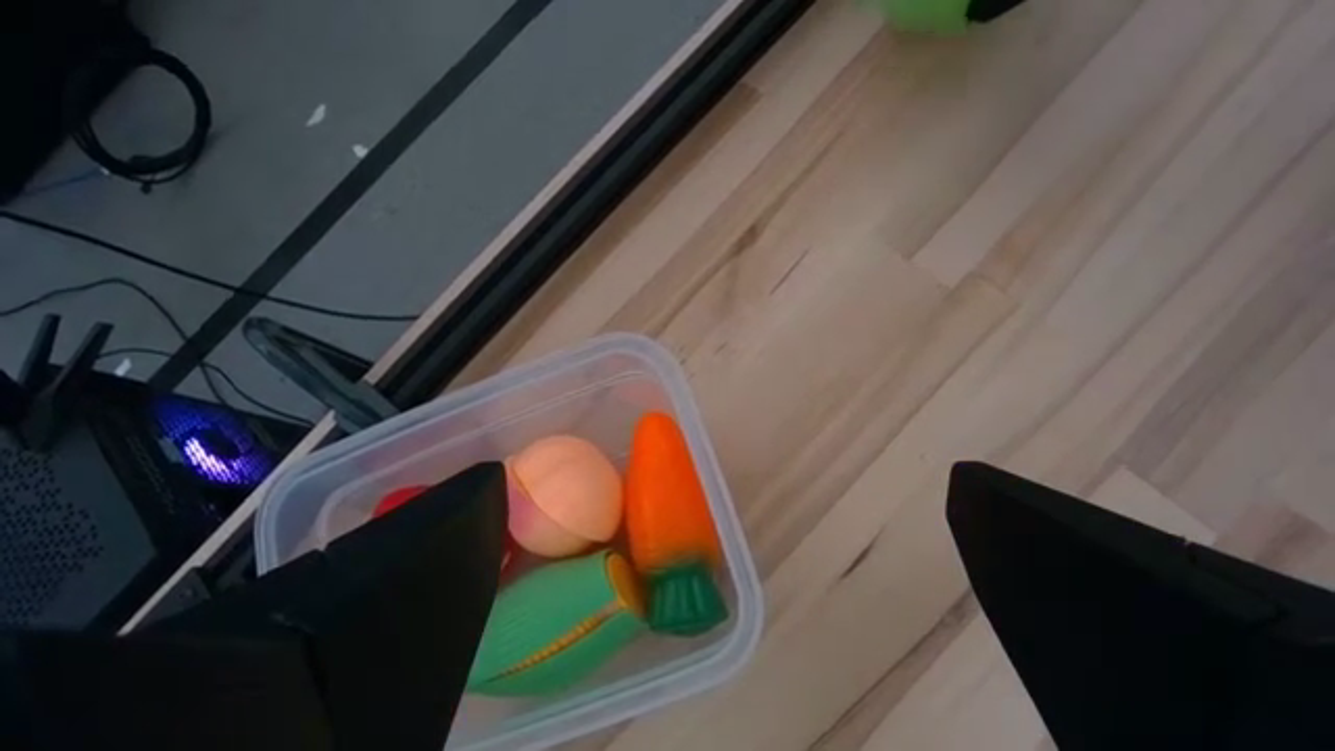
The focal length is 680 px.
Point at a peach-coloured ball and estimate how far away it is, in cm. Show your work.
Pixel: (564, 491)
Endpoints: (562, 434), (567, 555)
Span in pixels = √((567 − 562)² + (555 − 434)²) = 121 px
Actual span ≈ 5.0 cm
Distance from the camera = focal length × actual span / span in pixels = 680 × 5.0 / 121 = 28.1 cm
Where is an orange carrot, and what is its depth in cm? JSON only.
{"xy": [666, 501], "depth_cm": 27.2}
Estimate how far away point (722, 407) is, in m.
0.313
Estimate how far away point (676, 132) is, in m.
0.349
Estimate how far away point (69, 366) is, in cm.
60.8
